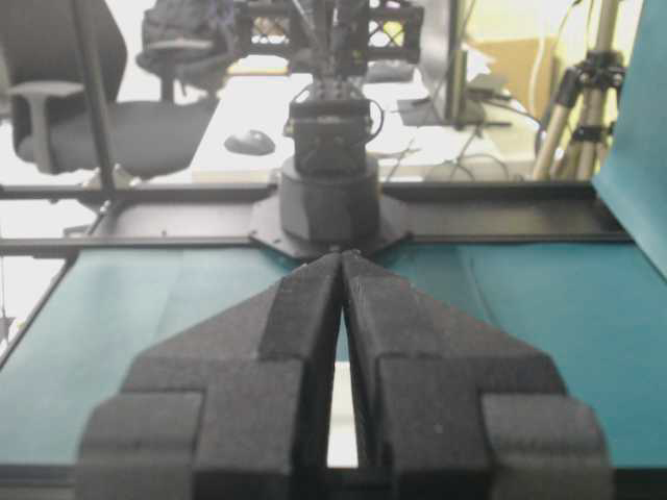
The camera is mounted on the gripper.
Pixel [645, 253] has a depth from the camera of 777 millimeters.
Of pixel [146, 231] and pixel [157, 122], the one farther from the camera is pixel [157, 122].
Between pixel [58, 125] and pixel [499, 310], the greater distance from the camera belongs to pixel [58, 125].
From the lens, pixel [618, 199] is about 851 millimeters away.
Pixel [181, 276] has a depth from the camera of 747 millimeters.
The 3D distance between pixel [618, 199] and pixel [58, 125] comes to 1528 millimeters.
